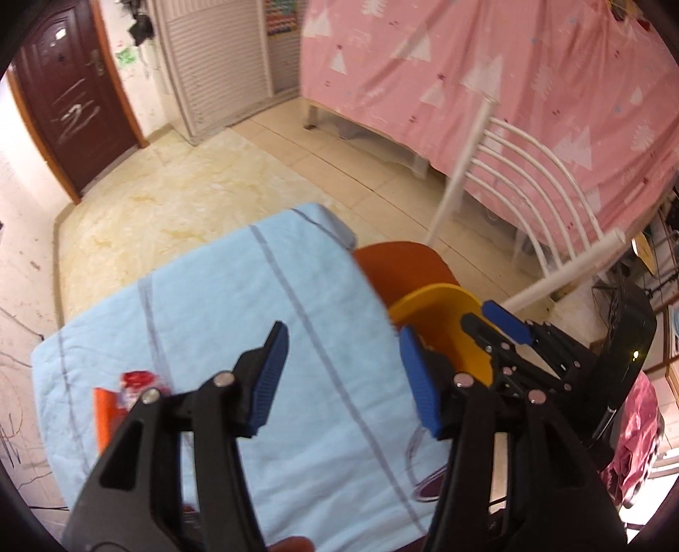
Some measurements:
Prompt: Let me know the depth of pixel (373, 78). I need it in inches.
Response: 42.4 in.

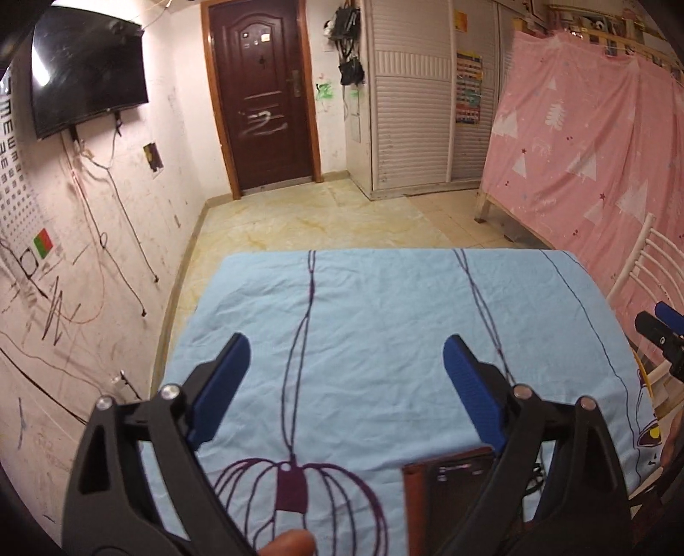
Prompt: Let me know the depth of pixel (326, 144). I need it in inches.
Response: 90.8 in.

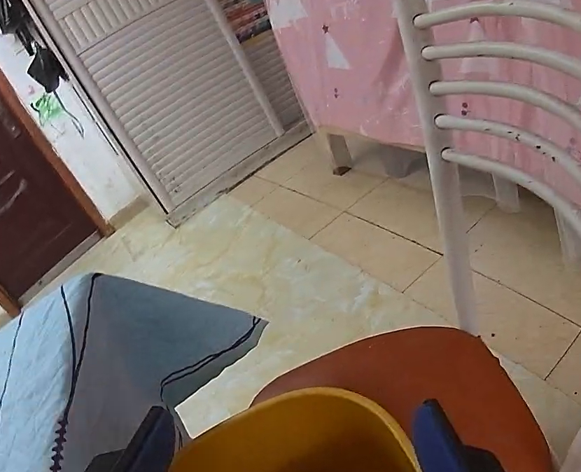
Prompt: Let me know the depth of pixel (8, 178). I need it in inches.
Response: 85.6 in.

